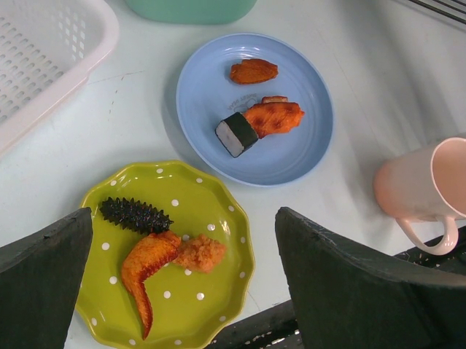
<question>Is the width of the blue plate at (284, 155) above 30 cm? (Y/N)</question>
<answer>N.</answer>
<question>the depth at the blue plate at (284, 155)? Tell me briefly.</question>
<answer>The blue plate at (284, 155) lies at roughly 38.7 cm from the camera.</answer>
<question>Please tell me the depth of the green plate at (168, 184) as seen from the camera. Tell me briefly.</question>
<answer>In camera coordinates, the green plate at (168, 184) has a depth of 34.8 cm.</answer>
